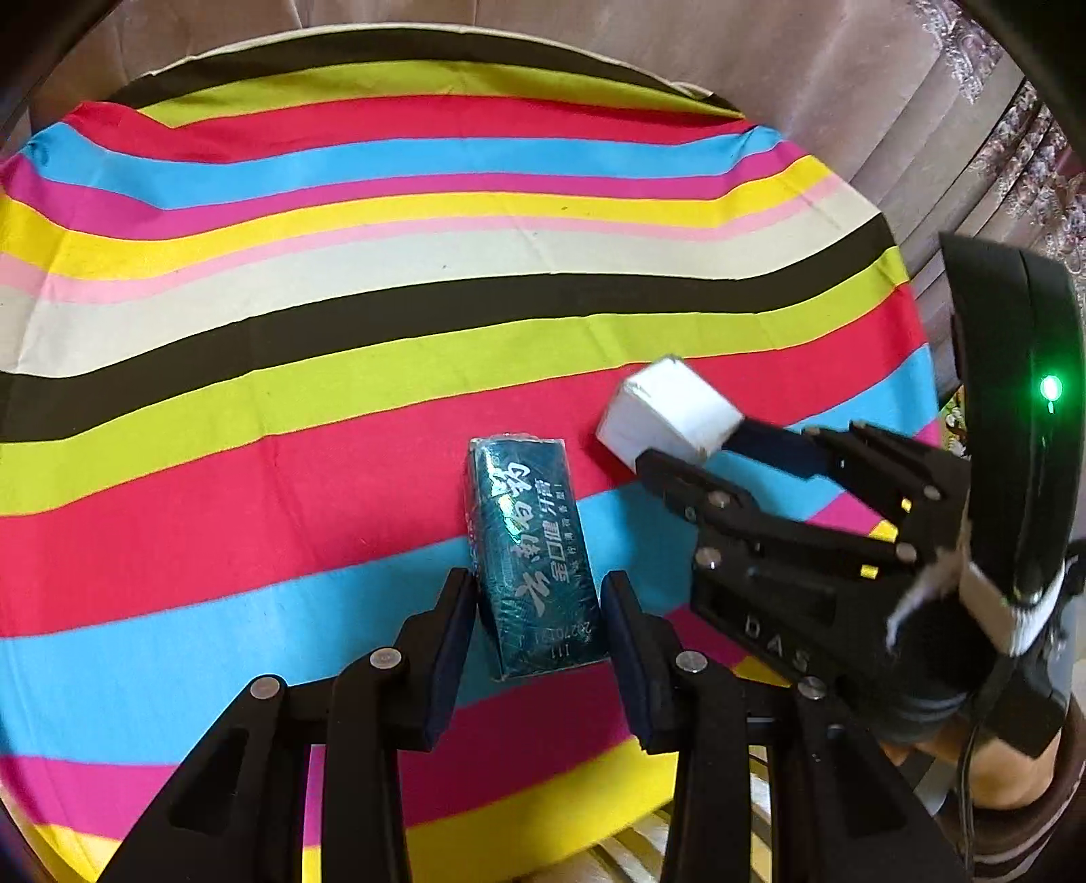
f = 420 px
The range from the camera to the white box is 151mm.
From the image, the width of the teal foil-wrapped pack is estimated at 30mm.
The true length of the teal foil-wrapped pack, not its pixel size, is 66mm.
In this image, the depth of the teal foil-wrapped pack is roughly 107mm.
Looking through the camera, the striped cloth is about 220mm away.
